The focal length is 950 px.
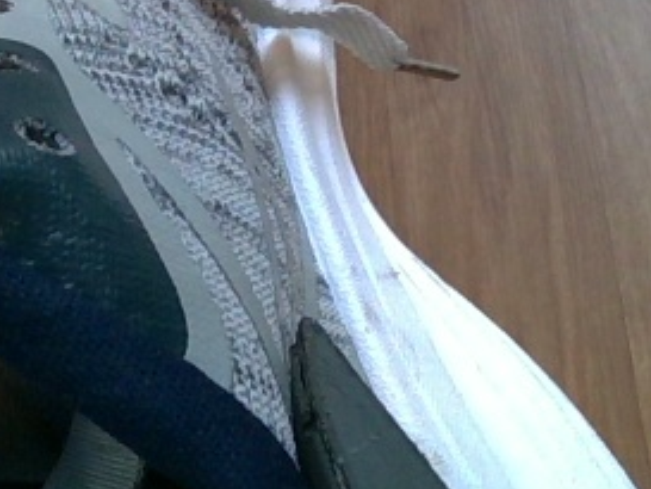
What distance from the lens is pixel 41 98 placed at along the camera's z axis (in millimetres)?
87

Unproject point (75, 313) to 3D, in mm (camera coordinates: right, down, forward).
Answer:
(-19, 5, 71)

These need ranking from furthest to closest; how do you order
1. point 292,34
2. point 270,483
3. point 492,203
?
point 492,203, point 292,34, point 270,483

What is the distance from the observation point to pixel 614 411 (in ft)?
1.738

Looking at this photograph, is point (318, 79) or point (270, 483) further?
point (318, 79)

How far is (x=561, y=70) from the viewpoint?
1.920 feet

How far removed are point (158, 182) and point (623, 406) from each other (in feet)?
1.572

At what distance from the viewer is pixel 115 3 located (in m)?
0.106

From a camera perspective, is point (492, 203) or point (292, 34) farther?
point (492, 203)

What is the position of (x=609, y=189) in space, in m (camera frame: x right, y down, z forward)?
(0.158, -0.032, 0.561)

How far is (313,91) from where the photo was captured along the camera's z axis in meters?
0.157

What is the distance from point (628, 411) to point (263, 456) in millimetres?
486

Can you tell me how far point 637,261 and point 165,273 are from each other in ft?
1.648

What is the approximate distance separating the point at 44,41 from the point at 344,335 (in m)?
0.058

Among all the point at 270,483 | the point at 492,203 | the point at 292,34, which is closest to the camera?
the point at 270,483

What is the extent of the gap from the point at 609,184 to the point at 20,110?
1.683 feet

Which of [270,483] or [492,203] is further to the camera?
[492,203]

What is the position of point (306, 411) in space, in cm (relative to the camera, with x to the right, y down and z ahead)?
(-0.2, 1.4, 8.2)

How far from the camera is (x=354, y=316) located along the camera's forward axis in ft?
0.457

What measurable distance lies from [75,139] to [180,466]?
3.1 cm

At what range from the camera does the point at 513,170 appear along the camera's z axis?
57.5 cm

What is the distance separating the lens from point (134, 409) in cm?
7.1

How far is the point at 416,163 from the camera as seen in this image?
59.0 centimetres
